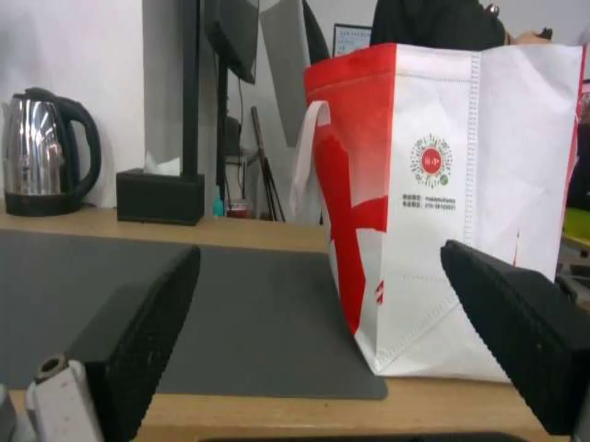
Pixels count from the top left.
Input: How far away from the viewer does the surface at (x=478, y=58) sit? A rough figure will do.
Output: 13in
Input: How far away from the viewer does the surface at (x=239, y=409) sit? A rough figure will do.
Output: 12in
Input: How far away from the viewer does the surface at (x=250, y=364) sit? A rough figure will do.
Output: 14in
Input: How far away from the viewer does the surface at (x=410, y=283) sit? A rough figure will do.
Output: 13in
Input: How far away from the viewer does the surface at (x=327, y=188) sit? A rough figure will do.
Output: 16in
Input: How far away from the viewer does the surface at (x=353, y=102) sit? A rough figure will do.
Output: 14in
